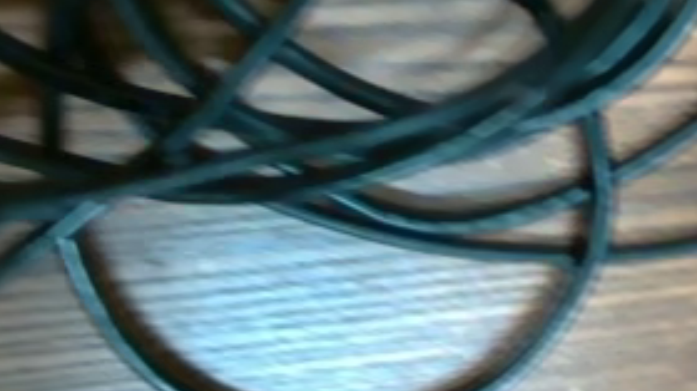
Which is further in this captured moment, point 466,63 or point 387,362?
point 387,362

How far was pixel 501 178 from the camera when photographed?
0.571ft

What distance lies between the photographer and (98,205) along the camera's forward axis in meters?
0.161

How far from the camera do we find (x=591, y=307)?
0.192 meters

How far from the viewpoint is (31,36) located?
0.494 ft

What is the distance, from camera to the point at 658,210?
0.601ft

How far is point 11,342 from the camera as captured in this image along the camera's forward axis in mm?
175

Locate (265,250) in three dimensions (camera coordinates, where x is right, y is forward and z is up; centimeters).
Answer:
(-1.8, 17.4, -1.2)

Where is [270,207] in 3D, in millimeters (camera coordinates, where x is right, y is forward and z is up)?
(-16, 170, -3)

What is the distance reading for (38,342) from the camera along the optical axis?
176 mm

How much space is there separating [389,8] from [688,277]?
0.326 ft

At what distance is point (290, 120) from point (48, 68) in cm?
4.5

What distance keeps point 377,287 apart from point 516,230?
0.111ft

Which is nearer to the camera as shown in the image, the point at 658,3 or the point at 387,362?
the point at 658,3

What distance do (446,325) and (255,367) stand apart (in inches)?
1.79

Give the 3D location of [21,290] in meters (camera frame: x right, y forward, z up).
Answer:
(-0.068, 0.171, -0.020)

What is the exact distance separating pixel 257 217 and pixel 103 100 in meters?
0.039

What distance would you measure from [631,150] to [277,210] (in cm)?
7.8

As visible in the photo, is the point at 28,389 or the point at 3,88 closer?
the point at 3,88

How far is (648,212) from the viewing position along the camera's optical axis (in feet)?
0.599

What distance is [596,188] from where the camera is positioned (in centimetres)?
17.6
